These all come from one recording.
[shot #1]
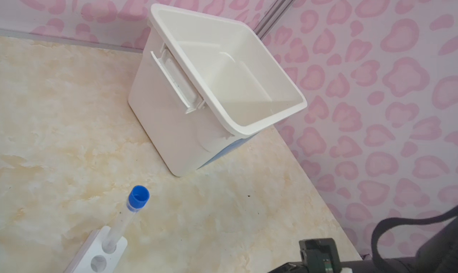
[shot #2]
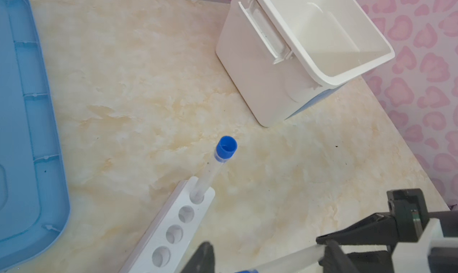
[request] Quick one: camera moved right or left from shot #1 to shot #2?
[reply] Left
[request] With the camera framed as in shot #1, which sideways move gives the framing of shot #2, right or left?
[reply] Left
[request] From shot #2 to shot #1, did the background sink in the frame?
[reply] Yes
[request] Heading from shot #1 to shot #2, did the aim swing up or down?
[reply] Down
